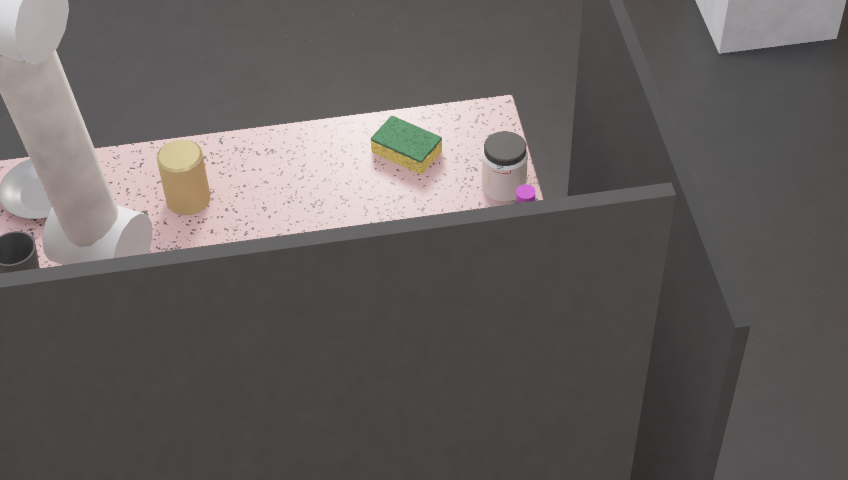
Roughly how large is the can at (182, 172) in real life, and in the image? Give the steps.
Physical size: about 12.6 cm
Edge pixels: (176, 140), (190, 214)
Size in pixels = sqrt((190 - 176)^2 + (214 - 140)^2) = 75 px
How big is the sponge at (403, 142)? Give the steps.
Physical size: about 11.1 cm
Edge pixels: (377, 131), (435, 157)
Size in pixels = sqrt((435 - 377)^2 + (157 - 131)^2) = 64 px
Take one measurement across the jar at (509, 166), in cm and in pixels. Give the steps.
Physical size: about 7.1 cm
Edge pixels: (482, 166), (526, 166)
Size in pixels = 526 - 482 = 44 px
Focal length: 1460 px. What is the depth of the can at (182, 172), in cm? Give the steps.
Depth = focal length * physical size / size in pixels = 1460 * 12.6 / 75 = 245.3 cm
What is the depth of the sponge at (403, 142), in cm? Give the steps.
Depth = focal length * physical size / size in pixels = 1460 * 11.1 / 64 = 253.2 cm
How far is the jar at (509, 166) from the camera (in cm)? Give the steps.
Depth = focal length * physical size / size in pixels = 1460 * 7.1 / 44 = 235.6 cm
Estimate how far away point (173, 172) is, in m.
2.335
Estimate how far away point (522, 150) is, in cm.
235.9
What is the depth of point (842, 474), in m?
2.888
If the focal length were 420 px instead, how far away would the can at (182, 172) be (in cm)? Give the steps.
Depth = focal length * physical size / size in pixels = 420 * 12.6 / 75 = 70.6 cm
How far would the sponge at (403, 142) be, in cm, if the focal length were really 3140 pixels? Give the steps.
Depth = focal length * physical size / size in pixels = 3140 * 11.1 / 64 = 544.6 cm
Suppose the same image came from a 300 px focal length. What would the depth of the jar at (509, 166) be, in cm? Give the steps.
Depth = focal length * physical size / size in pixels = 300 * 7.1 / 44 = 48.4 cm
